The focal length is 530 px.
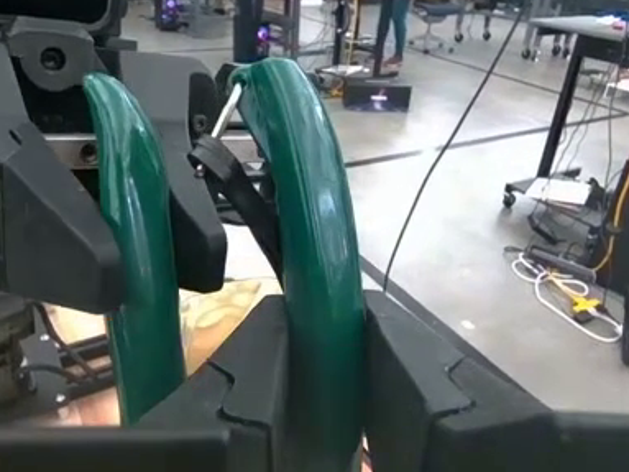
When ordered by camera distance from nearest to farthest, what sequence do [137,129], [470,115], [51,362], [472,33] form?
[137,129]
[51,362]
[470,115]
[472,33]

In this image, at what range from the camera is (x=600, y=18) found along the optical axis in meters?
2.592

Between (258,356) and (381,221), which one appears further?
(381,221)

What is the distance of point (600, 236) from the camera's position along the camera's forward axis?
2.466m

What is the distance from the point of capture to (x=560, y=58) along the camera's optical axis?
658.7 centimetres

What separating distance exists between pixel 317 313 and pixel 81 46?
107 millimetres

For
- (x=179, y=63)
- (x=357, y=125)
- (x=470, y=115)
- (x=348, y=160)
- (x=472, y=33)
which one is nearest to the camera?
(x=179, y=63)

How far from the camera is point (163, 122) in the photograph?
0.418ft

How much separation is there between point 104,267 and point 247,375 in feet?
0.106

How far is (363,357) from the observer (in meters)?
0.092

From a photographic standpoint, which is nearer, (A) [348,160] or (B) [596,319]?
(B) [596,319]

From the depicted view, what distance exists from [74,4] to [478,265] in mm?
2552

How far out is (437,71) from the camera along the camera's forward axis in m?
5.774

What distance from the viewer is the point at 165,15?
20.058ft

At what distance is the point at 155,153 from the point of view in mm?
94

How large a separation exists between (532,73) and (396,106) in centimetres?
225.9

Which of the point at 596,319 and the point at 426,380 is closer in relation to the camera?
the point at 426,380

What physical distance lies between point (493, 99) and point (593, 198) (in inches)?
95.86

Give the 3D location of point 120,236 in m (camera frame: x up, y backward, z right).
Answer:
(0.000, -0.091, -0.034)

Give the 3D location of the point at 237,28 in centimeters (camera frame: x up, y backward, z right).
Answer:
(193.4, -487.5, -72.5)

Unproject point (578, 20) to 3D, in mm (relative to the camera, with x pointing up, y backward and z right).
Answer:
(1019, -2595, 1244)

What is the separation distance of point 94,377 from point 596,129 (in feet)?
13.897

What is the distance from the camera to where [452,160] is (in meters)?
3.686
